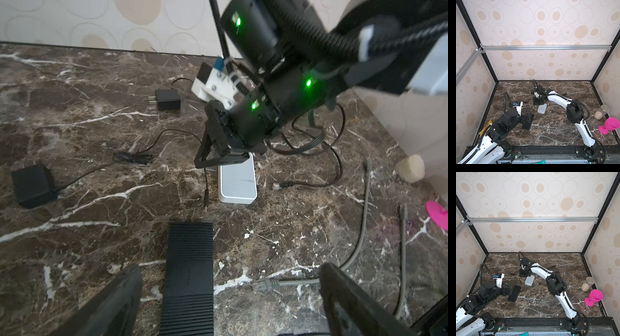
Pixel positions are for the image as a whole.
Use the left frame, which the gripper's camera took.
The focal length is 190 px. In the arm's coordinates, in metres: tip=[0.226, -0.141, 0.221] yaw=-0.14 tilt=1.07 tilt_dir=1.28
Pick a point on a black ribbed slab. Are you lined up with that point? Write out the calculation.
Black ribbed slab: pixel (189, 276)
Going straight down, the gripper lands at: (190, 292)
Error right in the image ≈ -0.002 m
Error up in the image ≈ 0.017 m
Image right, in the arm's axes = (cos(yaw), sin(yaw)) = (cos(-0.14), sin(-0.14)) = (0.990, -0.140)
Image up, in the arm's axes = (-sin(yaw), cos(yaw)) = (0.140, 0.990)
Move = error right × image right + error up × image up = -0.002 × (0.990, -0.140) + 0.017 × (0.140, 0.990) = (0.000, 0.017) m
Target = tip + move = (0.226, -0.141) + (0.000, 0.017) = (0.226, -0.124) m
Distance to move = √(0.000² + 0.017²) = 0.017 m
Lined up (within 0.02 m)? 0.017 < 0.02, so yes
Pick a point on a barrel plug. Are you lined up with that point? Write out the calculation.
Barrel plug: pixel (204, 200)
Going straight down, the gripper lands at: (190, 292)
Error right in the image ≈ 0.015 m
Error up in the image ≈ 0.132 m
Image right, in the arm's axes = (cos(yaw), sin(yaw)) = (cos(-0.14), sin(-0.14)) = (0.990, -0.140)
Image up, in the arm's axes = (-sin(yaw), cos(yaw)) = (0.140, 0.990)
Move = error right × image right + error up × image up = 0.015 × (0.990, -0.140) + 0.132 × (0.140, 0.990) = (0.033, 0.129) m
Target = tip + move = (0.226, -0.141) + (0.033, 0.129) = (0.259, -0.012) m
Distance to move = √(0.033² + 0.129²) = 0.133 m
Lined up (within 0.02 m)? 0.133 ≥ 0.02, so no
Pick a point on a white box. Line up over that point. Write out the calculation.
White box: pixel (237, 187)
Going straight down, the gripper lands at: (190, 292)
Error right in the image ≈ 0.069 m
Error up in the image ≈ 0.155 m
Image right, in the arm's axes = (cos(yaw), sin(yaw)) = (cos(-0.14), sin(-0.14)) = (0.990, -0.140)
Image up, in the arm's axes = (-sin(yaw), cos(yaw)) = (0.140, 0.990)
Move = error right × image right + error up × image up = 0.069 × (0.990, -0.140) + 0.155 × (0.140, 0.990) = (0.090, 0.144) m
Target = tip + move = (0.226, -0.141) + (0.090, 0.144) = (0.316, 0.003) m
Distance to move = √(0.090² + 0.144²) = 0.170 m
Lined up before moving (within 0.02 m)? 0.170 ≥ 0.02, so no
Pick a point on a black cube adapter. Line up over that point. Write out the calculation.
Black cube adapter: pixel (32, 187)
Going straight down, the gripper lands at: (190, 292)
Error right in the image ≈ -0.229 m
Error up in the image ≈ 0.117 m
Image right, in the arm's axes = (cos(yaw), sin(yaw)) = (cos(-0.14), sin(-0.14)) = (0.990, -0.140)
Image up, in the arm's axes = (-sin(yaw), cos(yaw)) = (0.140, 0.990)
Move = error right × image right + error up × image up = -0.229 × (0.990, -0.140) + 0.117 × (0.140, 0.990) = (-0.210, 0.148) m
Target = tip + move = (0.226, -0.141) + (-0.210, 0.148) = (0.016, 0.007) m
Distance to move = √((-0.210)² + 0.148²) = 0.257 m
Lined up before moving (within 0.02 m)? 0.257 ≥ 0.02, so no
